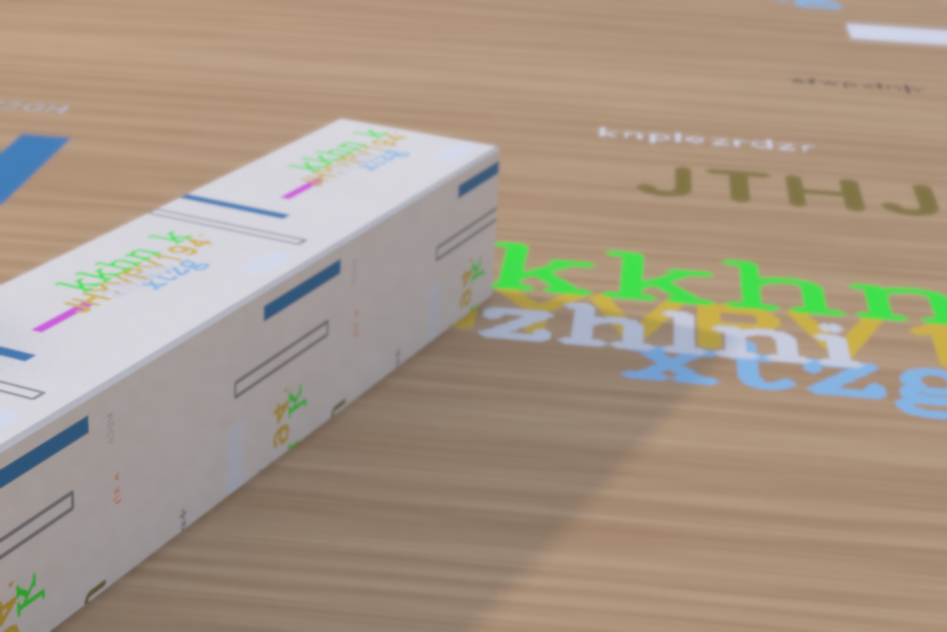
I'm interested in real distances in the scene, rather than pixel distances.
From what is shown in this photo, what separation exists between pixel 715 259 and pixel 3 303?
208 millimetres

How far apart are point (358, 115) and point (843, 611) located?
0.306 m

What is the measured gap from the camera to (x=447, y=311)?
0.430 meters

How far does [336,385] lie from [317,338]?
16 mm

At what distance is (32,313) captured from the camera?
0.333 meters

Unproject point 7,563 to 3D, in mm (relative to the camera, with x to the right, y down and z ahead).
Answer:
(-71, 38, 291)

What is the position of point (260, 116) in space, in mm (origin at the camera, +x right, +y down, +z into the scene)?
(-65, -61, 586)

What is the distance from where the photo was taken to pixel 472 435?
0.383 m

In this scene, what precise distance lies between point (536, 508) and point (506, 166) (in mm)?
211

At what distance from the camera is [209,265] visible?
1.176ft

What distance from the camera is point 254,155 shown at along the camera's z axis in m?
0.549

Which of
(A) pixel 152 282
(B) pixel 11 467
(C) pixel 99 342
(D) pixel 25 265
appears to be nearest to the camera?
(B) pixel 11 467

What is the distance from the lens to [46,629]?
1.000ft

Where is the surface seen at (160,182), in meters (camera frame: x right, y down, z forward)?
(-0.085, -0.036, 0.522)

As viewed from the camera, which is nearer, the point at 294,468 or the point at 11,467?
the point at 11,467

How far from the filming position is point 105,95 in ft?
1.967

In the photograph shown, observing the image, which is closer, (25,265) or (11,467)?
(11,467)

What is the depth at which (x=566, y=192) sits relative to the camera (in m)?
0.531

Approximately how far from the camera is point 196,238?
372 mm

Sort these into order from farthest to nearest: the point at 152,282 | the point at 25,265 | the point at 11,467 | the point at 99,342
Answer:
the point at 25,265, the point at 152,282, the point at 99,342, the point at 11,467

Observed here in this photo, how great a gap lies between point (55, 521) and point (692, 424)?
0.144 m

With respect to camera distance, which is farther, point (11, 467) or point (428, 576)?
point (428, 576)
